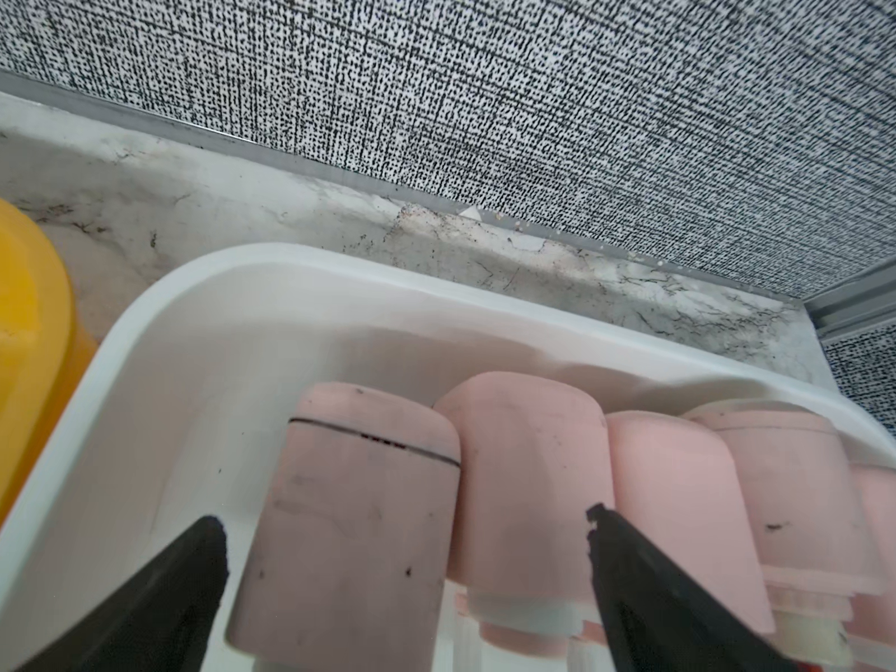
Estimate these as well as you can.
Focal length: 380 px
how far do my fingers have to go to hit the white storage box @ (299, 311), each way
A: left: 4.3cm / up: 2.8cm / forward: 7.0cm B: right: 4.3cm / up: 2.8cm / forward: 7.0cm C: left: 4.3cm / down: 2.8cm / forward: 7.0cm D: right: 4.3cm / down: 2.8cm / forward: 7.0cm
A
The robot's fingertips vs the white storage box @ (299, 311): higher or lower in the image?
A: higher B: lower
B
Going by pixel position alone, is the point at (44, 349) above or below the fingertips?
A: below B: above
B
